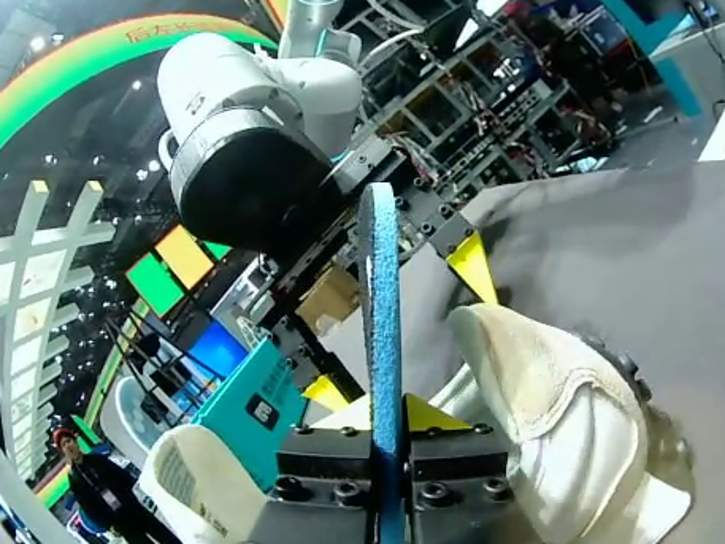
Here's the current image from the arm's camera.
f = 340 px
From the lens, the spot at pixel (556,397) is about 7.0 centimeters away.
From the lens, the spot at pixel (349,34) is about 56.6 centimeters away.
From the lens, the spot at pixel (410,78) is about 225.2 centimeters away.
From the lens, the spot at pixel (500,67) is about 211.5 centimeters away.
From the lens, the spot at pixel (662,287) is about 15.4 centimeters away.
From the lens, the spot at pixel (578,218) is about 32.6 centimeters away.
